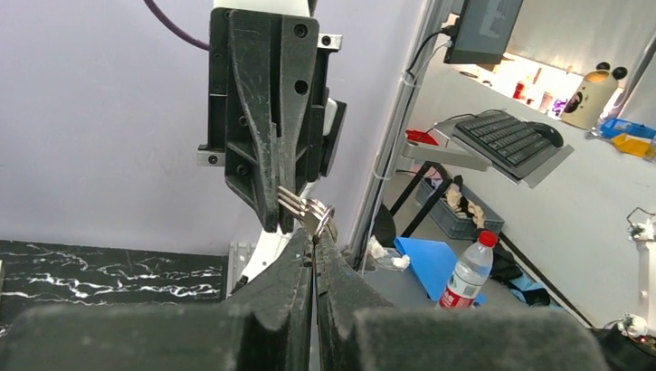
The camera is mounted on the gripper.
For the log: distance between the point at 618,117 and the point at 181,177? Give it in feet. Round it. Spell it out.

nine feet

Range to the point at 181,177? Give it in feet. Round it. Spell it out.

three feet

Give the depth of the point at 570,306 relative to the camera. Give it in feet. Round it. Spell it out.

eight feet

